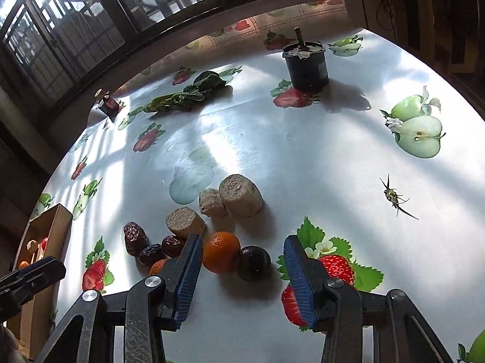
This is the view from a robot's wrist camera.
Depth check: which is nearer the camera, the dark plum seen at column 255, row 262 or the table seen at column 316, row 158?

dark plum

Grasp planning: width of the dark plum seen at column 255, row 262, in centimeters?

2.4

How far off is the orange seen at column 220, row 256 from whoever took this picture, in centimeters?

15.3

